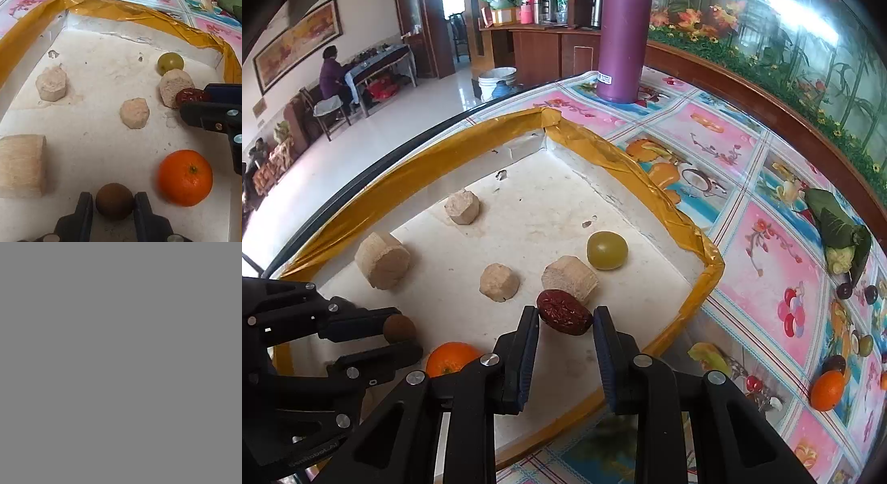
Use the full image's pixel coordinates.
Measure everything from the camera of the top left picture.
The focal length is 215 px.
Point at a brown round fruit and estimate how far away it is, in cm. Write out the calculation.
Location: (114, 201)
Edge pixels: (112, 182), (116, 220)
Size in pixels = √((116 - 112)² + (220 - 182)²) = 38 px
Actual size ≈ 2.2 cm
Distance from the camera = focal length × actual size / size in pixels = 215 × 2.2 / 38 = 12.4 cm
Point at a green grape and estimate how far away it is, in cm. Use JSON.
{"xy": [171, 63], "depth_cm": 17.8}
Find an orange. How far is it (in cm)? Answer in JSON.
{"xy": [184, 177], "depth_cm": 11.5}
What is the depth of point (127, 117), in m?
0.154
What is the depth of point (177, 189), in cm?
11.5
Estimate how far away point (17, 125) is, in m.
0.147
